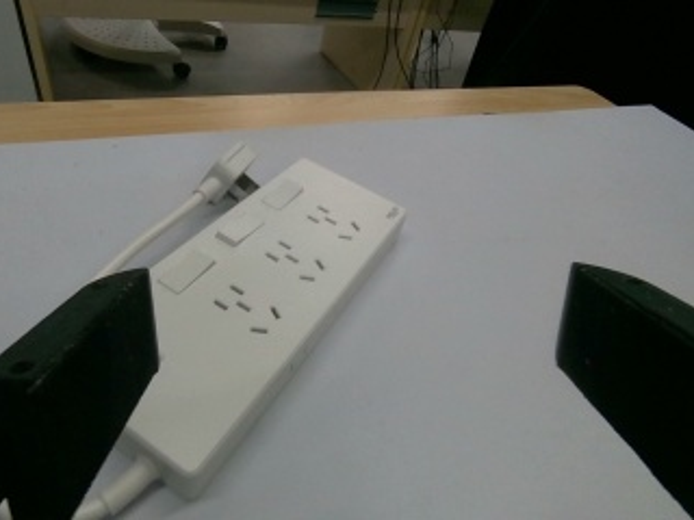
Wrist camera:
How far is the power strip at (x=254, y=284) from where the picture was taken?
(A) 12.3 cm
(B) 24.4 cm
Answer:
B
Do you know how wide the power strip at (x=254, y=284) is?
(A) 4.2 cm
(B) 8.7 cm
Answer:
B
